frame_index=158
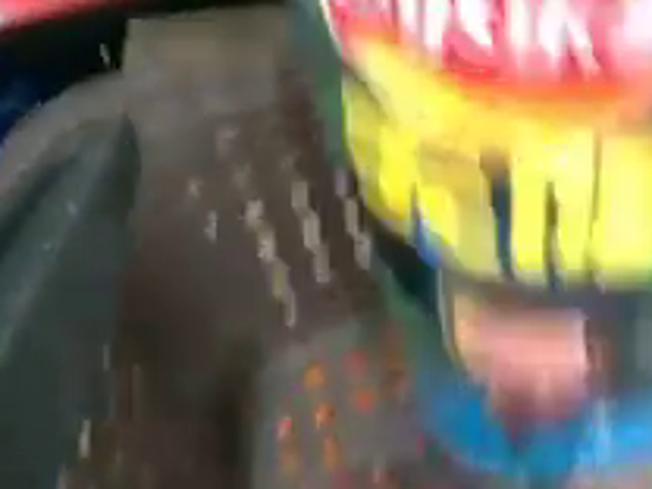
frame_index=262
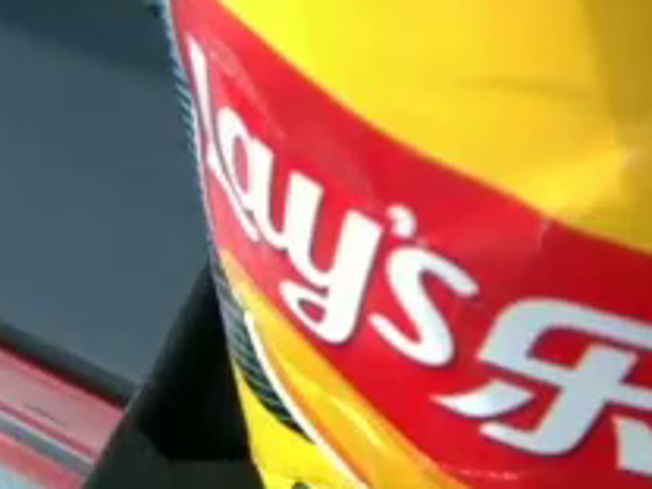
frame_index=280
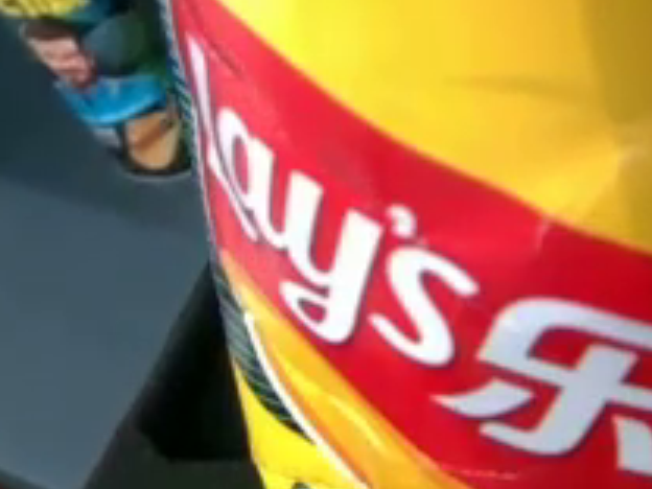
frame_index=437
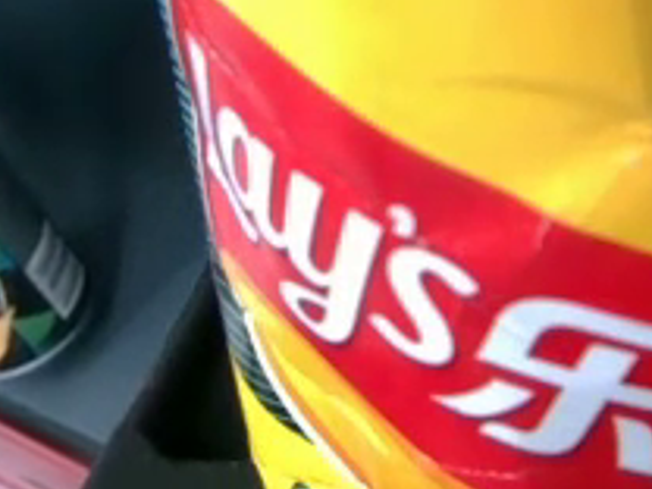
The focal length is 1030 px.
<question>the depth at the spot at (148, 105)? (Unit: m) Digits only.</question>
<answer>0.505</answer>
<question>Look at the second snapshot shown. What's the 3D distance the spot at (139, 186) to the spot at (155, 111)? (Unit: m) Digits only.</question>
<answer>0.035</answer>
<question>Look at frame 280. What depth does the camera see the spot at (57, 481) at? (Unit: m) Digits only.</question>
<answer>0.413</answer>
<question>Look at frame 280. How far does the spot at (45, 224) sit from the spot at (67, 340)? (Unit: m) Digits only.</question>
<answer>0.063</answer>
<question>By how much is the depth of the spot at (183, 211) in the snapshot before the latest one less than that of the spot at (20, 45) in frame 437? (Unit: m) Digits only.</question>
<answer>0.085</answer>
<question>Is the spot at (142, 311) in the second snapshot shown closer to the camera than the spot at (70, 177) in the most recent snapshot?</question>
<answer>yes</answer>
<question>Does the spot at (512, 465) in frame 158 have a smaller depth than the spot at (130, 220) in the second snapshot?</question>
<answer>yes</answer>
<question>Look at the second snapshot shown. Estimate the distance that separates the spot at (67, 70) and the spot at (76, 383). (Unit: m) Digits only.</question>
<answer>0.145</answer>
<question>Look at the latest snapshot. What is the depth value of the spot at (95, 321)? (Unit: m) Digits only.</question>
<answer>0.451</answer>
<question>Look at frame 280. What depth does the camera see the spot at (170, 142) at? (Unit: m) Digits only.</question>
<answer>0.442</answer>
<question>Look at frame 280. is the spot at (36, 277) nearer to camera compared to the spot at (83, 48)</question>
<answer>no</answer>
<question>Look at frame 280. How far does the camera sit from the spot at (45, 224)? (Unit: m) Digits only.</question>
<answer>0.481</answer>
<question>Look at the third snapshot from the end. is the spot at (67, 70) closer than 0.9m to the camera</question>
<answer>yes</answer>
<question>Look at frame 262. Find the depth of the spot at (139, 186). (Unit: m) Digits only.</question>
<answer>0.421</answer>
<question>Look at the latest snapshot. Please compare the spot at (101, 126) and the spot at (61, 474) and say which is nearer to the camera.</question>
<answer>spot at (61, 474)</answer>
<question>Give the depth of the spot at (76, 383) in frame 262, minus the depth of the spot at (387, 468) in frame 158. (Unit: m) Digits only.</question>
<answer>0.163</answer>
